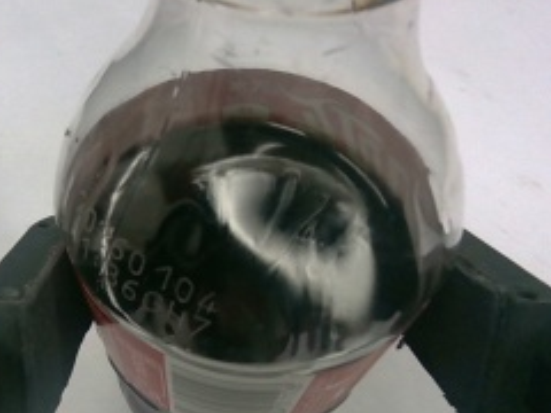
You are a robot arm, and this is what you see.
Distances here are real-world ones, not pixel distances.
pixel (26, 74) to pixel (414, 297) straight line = 10.4 inches
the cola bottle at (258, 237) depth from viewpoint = 2.6 inches
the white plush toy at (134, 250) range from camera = not in the image
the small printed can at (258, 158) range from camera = not in frame
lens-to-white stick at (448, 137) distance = can't see any white stick
